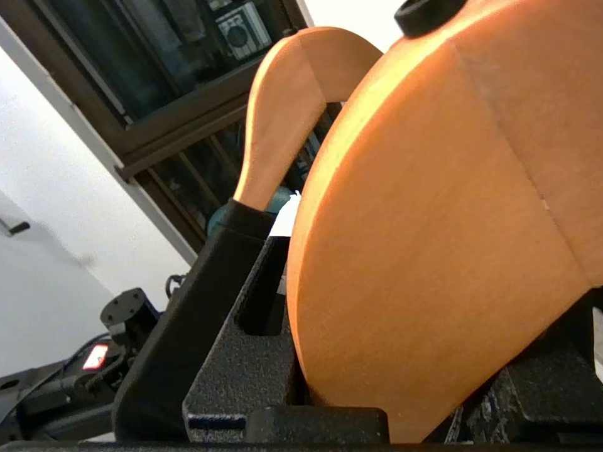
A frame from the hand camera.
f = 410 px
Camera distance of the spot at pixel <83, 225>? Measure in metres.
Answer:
I'd say 1.46 m.
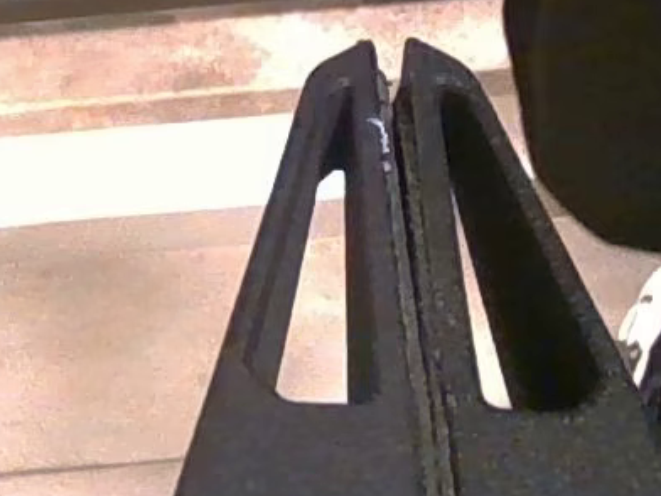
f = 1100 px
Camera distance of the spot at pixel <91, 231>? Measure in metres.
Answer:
I'd say 1.17 m.
